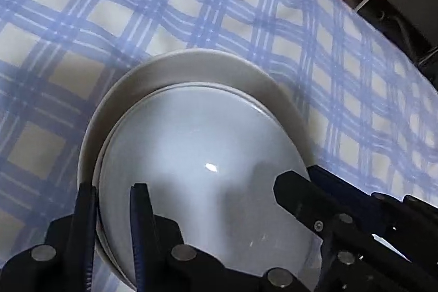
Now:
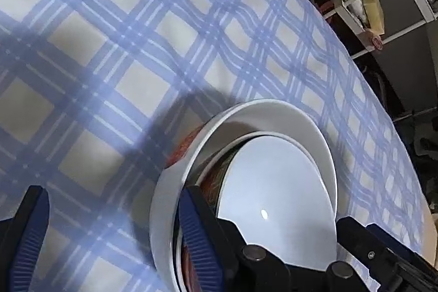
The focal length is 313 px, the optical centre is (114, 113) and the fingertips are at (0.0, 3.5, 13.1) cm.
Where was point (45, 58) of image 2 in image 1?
out of view
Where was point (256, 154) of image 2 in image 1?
[177, 108]
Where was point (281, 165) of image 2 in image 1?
[216, 115]
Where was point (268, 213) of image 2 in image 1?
[216, 165]
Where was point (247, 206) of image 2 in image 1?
[186, 162]
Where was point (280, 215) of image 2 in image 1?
[231, 165]
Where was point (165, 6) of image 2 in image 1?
out of view
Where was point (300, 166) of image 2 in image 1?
[242, 112]
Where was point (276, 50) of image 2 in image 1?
[234, 7]
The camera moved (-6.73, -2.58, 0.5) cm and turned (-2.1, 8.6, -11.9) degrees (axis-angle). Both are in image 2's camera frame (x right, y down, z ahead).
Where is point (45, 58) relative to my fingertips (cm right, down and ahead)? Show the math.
Same point in image 1: out of view, so can't triangulate
Depth ~ 18.3 cm
Right of the camera ~ -4.2 cm
Down from the camera ~ -3.3 cm
Offset = (right, down, depth) - fingertips = (-4.2, -3.3, 18.3) - (0.0, 3.5, 13.1) = (-4.2, -6.8, 5.2) cm
Would closing now pinch that exact spot? no
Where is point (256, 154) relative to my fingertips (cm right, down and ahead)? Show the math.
Same point in image 1: (177, 108)
Lens distortion: too large to triangulate
Depth ~ 15.3 cm
Right of the camera ~ 7.5 cm
Down from the camera ~ 2.2 cm
Offset = (right, down, depth) - fingertips = (7.5, 2.2, 15.3) - (0.0, 3.5, 13.1) = (7.5, -1.3, 2.2) cm
Would closing now pinch that exact spot? no
